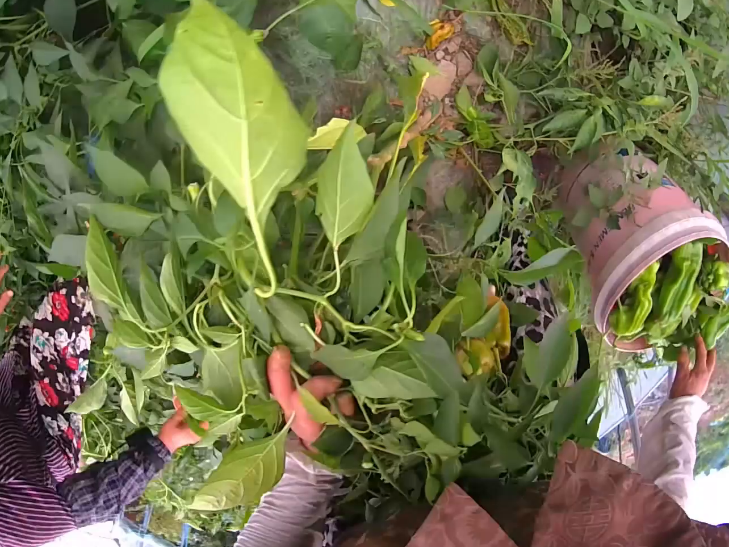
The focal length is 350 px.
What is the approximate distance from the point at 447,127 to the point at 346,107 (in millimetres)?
191

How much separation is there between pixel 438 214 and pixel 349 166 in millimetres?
585

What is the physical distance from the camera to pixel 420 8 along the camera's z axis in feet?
1.469

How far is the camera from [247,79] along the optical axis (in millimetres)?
143

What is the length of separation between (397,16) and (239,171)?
1.595 feet

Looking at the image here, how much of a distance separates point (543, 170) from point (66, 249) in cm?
86.9

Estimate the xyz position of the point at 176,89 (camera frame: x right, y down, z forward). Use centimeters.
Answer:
(-8.8, -8.5, 13.0)

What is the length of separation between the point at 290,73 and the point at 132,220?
384 mm

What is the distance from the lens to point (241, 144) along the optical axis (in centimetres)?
14.6

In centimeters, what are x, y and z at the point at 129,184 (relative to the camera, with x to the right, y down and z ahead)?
(-19.8, -7.2, 24.0)

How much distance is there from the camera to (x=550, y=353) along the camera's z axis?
0.899ft

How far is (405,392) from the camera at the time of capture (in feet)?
0.817

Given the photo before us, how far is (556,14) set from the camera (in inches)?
12.04

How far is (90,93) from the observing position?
271 mm

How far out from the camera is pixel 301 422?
291mm

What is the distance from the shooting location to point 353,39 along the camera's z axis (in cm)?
46.3

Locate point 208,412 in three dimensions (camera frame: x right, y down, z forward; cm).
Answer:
(-13.7, 12.6, 27.2)
